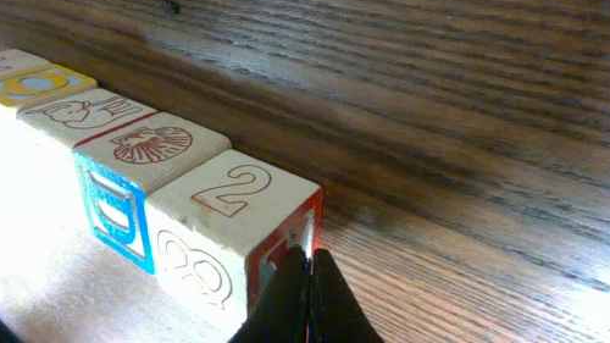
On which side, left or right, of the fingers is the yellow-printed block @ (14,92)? Left.
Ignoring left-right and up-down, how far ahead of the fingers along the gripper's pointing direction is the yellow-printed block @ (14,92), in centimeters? 4.7 cm.
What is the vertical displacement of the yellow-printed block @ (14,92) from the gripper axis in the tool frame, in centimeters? Up: 2.7 cm.
